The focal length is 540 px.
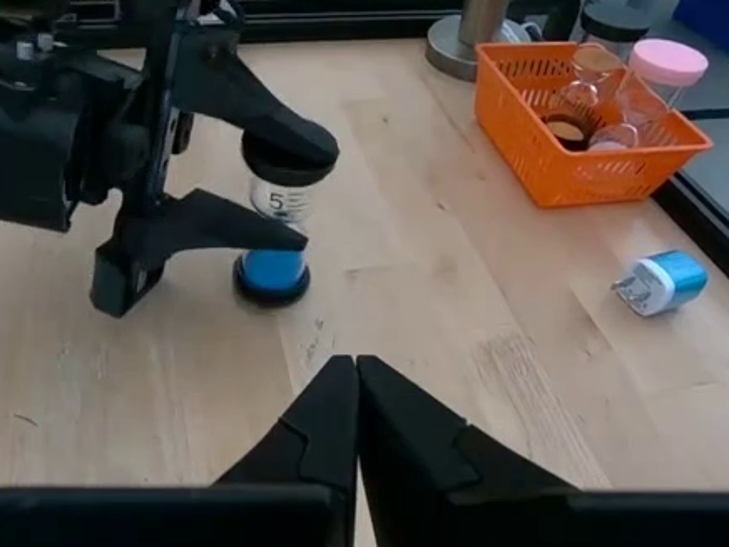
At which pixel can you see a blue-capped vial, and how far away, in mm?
[275, 273], 299 mm

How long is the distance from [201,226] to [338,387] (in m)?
0.188

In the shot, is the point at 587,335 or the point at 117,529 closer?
the point at 117,529

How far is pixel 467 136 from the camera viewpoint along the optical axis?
0.463 m

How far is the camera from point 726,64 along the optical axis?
274.7 centimetres

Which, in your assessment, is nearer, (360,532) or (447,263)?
(360,532)

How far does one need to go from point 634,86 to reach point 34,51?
36.5 cm

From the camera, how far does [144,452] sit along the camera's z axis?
0.241 metres

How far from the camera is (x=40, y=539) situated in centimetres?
3.3

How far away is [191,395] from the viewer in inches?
10.45

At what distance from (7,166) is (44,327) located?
12.5cm

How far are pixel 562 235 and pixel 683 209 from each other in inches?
3.77

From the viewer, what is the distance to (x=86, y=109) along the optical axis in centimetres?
20.1

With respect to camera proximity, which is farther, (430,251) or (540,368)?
(430,251)

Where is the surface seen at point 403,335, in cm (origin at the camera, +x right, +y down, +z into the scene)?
(2.1, 3.5, 31.3)

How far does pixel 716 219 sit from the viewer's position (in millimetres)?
400

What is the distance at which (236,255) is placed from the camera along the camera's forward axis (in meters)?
0.335

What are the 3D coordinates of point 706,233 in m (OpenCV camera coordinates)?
(0.232, -0.027, 0.400)
